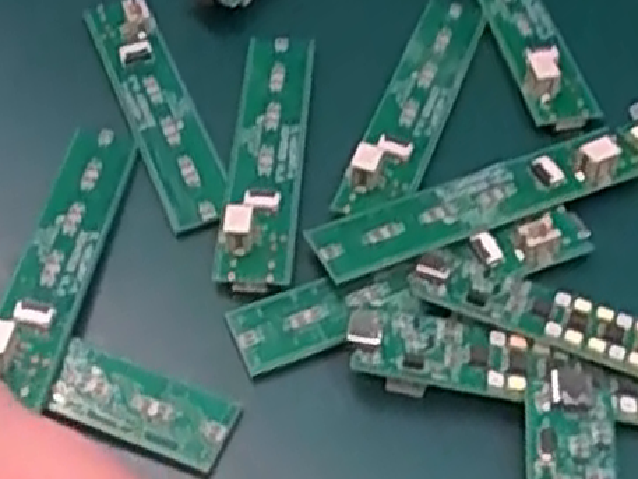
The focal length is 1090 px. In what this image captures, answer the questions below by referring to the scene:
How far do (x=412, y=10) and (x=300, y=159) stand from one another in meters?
0.06

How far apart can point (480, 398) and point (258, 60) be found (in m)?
0.11

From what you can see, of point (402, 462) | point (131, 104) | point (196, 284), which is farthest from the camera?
point (131, 104)

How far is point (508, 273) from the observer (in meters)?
0.24

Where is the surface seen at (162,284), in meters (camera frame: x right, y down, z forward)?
(-0.035, 0.010, 0.245)

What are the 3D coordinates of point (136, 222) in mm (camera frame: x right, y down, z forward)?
(-43, -4, 257)

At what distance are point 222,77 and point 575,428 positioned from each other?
0.418 ft

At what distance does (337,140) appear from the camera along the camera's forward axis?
10.61 inches

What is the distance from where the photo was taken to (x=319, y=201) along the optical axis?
25.5 centimetres

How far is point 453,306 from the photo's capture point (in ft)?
0.77

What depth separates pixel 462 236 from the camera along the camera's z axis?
0.818 feet

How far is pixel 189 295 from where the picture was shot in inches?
9.62

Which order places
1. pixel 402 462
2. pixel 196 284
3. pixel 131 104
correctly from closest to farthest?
pixel 402 462, pixel 196 284, pixel 131 104

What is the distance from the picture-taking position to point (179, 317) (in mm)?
240

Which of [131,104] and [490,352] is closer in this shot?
[490,352]

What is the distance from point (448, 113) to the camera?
0.28 metres

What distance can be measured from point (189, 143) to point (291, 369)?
66 millimetres

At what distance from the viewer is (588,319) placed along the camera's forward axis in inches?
9.21

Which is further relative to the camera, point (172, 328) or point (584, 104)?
point (584, 104)

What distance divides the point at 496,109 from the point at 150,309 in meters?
0.10

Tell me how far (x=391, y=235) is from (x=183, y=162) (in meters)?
0.05

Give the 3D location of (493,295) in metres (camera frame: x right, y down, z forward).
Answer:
(0.038, 0.012, 0.237)

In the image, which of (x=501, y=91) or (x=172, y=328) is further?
(x=501, y=91)
